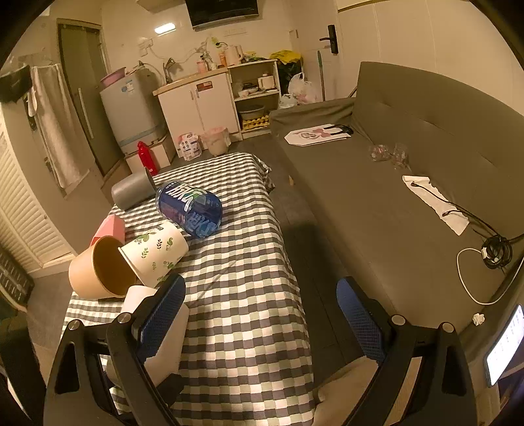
The blue bottle near 190,206 is roughly 5.6 cm across.
Relative to the camera, the blue bottle near 190,206 sits at a depth of 24.7 cm.
A straight line from the blue bottle near 190,206 to the red bottle near 144,154 would be 181.3 cm long.
